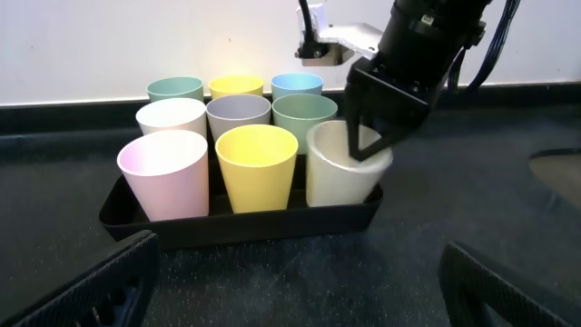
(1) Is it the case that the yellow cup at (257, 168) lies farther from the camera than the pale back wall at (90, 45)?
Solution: No.
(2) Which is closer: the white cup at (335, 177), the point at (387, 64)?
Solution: The point at (387, 64).
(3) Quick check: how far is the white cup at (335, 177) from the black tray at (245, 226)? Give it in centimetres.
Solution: 9 centimetres.
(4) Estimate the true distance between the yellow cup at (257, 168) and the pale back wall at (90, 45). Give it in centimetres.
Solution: 35 centimetres.
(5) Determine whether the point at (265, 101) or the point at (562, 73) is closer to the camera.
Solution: The point at (265, 101).
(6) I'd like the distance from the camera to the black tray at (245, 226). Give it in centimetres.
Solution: 27 centimetres.
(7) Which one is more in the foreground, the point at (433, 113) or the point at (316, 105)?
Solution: The point at (316, 105).
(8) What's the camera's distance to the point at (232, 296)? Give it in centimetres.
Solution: 24 centimetres.
